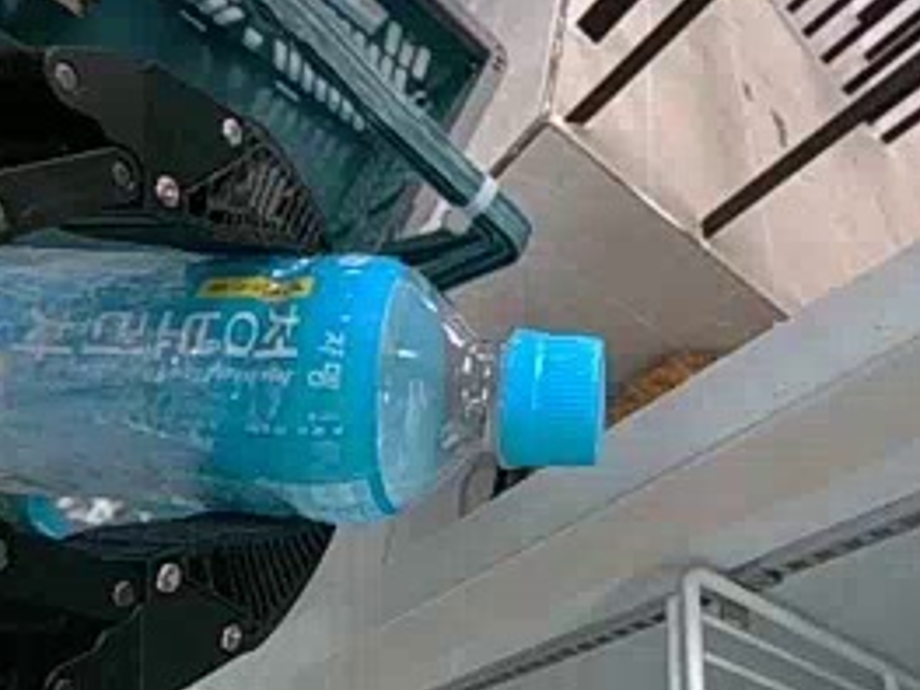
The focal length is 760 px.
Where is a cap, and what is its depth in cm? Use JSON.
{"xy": [550, 397], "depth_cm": 18.5}
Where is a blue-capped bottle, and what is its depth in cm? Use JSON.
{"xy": [173, 373], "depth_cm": 17.1}
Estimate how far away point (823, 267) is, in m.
1.464
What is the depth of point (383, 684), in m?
0.491
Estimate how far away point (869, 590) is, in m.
0.354
